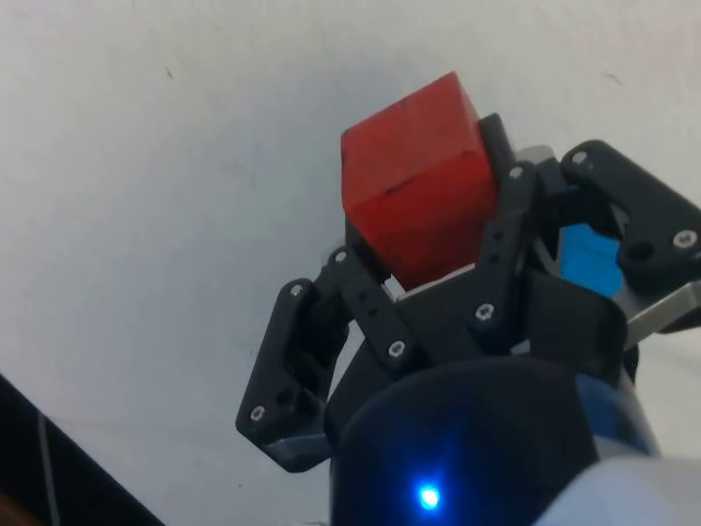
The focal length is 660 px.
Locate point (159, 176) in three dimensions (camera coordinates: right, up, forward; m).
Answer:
(-0.128, 0.065, 0.445)

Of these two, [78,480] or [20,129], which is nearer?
[20,129]

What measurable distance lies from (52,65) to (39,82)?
1.6 cm

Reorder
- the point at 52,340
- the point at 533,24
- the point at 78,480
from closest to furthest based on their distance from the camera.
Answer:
the point at 533,24 < the point at 52,340 < the point at 78,480

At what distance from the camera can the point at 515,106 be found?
401mm

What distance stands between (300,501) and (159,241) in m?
0.361

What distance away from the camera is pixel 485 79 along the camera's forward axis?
1.281 ft

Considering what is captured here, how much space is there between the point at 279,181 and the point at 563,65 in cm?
18.8

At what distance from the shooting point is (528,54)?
0.379 m

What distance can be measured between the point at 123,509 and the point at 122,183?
1.529 feet

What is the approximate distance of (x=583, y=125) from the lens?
0.408 m

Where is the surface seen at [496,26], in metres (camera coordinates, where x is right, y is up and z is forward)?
(0.079, 0.137, 0.370)

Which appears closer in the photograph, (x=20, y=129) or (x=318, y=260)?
(x=20, y=129)

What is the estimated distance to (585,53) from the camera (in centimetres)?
37.8

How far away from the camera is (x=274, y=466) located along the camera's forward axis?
67.2 cm

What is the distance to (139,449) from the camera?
2.166ft

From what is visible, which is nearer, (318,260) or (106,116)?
(106,116)

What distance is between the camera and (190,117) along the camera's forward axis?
0.414 metres

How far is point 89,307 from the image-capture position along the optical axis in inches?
20.89

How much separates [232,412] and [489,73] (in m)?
0.384

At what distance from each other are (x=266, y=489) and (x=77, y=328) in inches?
10.74

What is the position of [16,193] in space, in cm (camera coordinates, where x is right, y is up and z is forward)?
(-22.9, 5.6, 45.9)

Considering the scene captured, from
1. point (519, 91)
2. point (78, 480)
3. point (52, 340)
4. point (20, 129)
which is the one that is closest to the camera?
point (519, 91)
